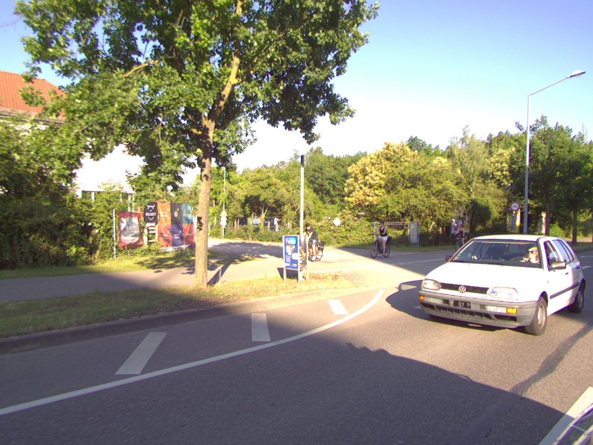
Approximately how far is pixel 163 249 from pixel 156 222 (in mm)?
1414

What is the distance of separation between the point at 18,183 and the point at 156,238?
6694mm

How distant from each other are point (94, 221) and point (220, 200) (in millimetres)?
28236

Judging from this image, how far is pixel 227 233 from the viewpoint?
42.7 metres

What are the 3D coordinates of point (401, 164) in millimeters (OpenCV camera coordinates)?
(8654, -4627, 34302)

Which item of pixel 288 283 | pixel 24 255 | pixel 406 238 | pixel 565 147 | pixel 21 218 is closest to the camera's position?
pixel 288 283

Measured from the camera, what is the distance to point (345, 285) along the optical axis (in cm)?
980

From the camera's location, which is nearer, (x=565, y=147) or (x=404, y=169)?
(x=565, y=147)

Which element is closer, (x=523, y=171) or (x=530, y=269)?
(x=530, y=269)

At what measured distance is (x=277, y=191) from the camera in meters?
39.1

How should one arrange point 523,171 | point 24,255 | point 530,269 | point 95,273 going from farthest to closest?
1. point 523,171
2. point 24,255
3. point 95,273
4. point 530,269

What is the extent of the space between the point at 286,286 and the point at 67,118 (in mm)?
5342

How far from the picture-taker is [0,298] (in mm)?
7103

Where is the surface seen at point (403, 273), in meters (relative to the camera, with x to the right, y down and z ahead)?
(3.40, 1.58, 13.26)

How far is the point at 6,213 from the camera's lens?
11.7 m

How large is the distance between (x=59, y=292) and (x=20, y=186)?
27.6ft

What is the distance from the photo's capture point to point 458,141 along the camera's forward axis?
5827 centimetres

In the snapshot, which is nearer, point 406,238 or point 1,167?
point 1,167

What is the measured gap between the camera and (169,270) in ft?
39.2

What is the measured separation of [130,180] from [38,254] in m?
8.22

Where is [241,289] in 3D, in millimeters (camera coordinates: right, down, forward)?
(-1211, 1405, 8696)

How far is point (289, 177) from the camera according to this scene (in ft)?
134

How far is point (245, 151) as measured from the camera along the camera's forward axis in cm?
879
